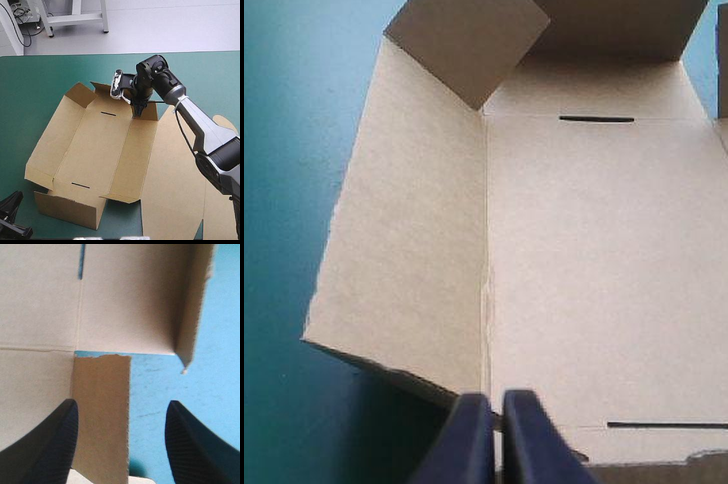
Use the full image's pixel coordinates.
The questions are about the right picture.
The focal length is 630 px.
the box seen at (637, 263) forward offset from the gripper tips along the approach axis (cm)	26.9
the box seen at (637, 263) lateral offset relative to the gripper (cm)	9.2 to the right
